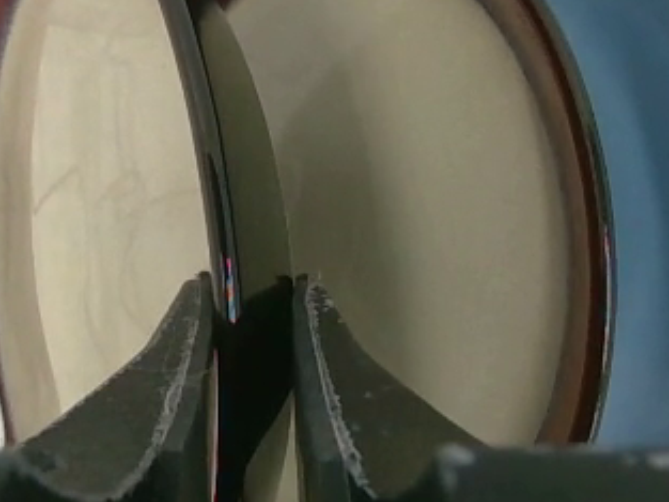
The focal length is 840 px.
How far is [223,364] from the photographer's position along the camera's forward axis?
0.410 feet

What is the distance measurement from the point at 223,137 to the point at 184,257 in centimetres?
5.0

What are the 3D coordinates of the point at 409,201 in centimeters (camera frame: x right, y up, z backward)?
(1.8, 1.2, -20.4)

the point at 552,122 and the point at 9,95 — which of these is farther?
the point at 9,95

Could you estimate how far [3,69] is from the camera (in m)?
0.237

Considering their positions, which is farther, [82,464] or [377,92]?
[377,92]

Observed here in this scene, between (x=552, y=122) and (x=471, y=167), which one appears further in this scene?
(x=471, y=167)

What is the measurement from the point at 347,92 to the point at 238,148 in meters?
0.089

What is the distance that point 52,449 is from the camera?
0.078m

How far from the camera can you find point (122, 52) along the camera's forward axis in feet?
0.628

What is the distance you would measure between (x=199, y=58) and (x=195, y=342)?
49 mm

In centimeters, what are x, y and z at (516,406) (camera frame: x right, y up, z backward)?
(3.7, -3.2, -18.0)

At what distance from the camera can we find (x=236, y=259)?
12.9 cm

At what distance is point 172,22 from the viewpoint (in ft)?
0.444

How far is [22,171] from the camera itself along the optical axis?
24.1 cm

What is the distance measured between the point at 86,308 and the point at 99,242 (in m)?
0.019

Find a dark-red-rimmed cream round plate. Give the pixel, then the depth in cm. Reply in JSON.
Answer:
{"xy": [409, 161], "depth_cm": 20.3}

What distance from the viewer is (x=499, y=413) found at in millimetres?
183
